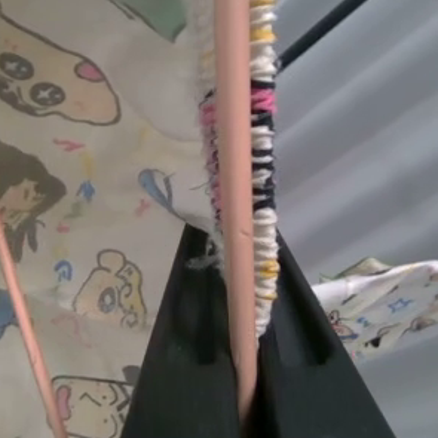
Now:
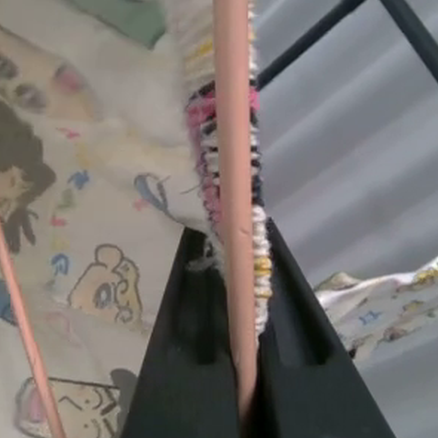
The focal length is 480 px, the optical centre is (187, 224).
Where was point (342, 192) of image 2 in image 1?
[367, 174]
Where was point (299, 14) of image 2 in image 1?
out of view
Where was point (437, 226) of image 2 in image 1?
out of view
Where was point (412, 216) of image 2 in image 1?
out of view
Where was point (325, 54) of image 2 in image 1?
[354, 29]
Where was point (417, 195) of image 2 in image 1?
out of view
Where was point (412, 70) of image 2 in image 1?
out of view
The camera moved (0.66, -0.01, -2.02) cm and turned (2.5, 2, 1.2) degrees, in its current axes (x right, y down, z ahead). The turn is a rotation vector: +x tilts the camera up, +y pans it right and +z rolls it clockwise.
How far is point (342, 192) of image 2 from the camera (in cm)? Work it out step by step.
In image 1: (367, 174)
Lens distortion: small
With the camera's turn undone = (367, 174) rotated by (-2.5, -2, -1.2) degrees = (347, 192)
Disparity in x = 347 - 342 = 5 px, too small to triangulate
Depth ≈ 126.0 cm
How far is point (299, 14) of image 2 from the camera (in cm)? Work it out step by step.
In image 1: out of view, so can't triangulate
Depth ≈ 137.2 cm
